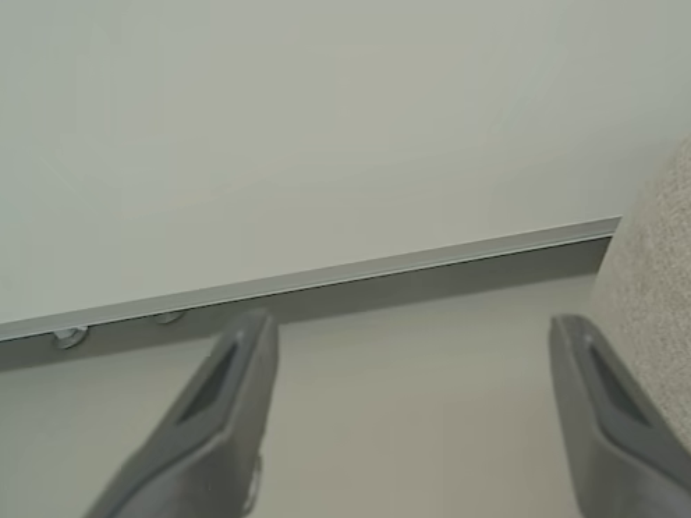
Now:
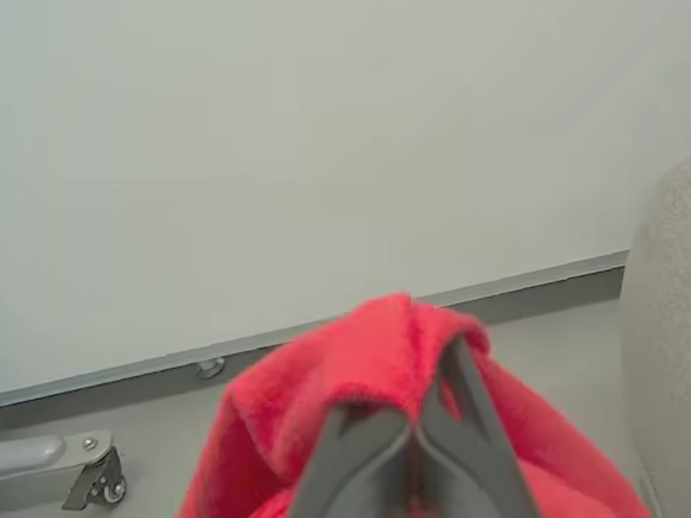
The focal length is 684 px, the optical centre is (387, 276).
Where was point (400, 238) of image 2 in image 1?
[301, 195]
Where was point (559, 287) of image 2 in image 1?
[503, 261]
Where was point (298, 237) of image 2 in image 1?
[165, 186]
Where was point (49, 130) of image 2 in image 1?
out of view
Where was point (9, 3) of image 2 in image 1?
out of view
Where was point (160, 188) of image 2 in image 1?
out of view
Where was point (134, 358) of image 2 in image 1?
out of view
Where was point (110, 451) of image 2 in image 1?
out of view
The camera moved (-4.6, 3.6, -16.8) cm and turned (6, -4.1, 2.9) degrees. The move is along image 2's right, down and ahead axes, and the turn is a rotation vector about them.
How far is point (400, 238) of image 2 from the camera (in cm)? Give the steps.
Same point in image 1: (301, 195)
Lens distortion: small
Corrected for the turn = (301, 195) rotated by (-6, 4.1, -2.9) degrees = (349, 270)
Shift in x = 349 - 400 = -51 px
Pixels from centre = 349 - 387 = -38 px
Depth = (focal length * move right - pixels from centre * move ahead) / shift = (684 * (-4.6) - (-38) * (-16.8)) / (-51) = (-3146.4 - 638.4) / (-51) = -3784.8 / (-51) = 74.2 cm
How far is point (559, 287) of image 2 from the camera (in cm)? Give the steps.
Same point in image 1: (503, 261)
Lens distortion: small
Corrected for the turn = (503, 261) rotated by (-6, 4.1, -2.9) degrees = (555, 326)
Shift in y = 326 - 287 = 39 px
Pixels from centre = 326 - 276 = 50 px
Depth = (focal length * move down - pixels from centre * move ahead) / shift = (684 * 3.6 - 50 * (-16.8)) / 39 = (2462.4 - (-840)) / 39 = 3302.4 / 39 = 84.7 cm
